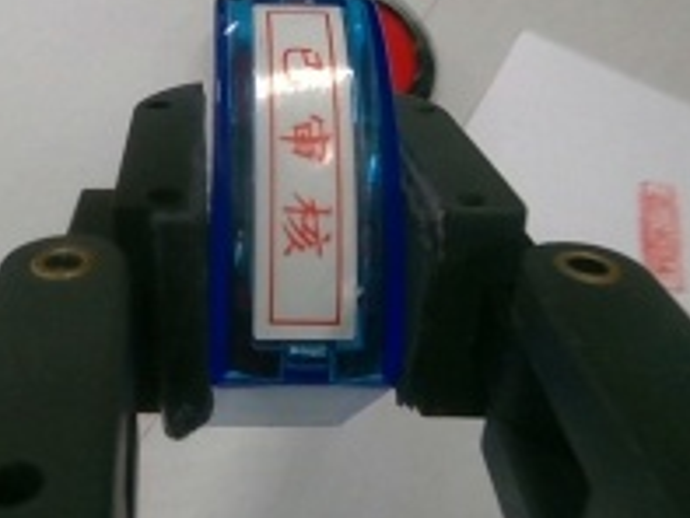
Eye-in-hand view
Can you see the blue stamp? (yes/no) Yes
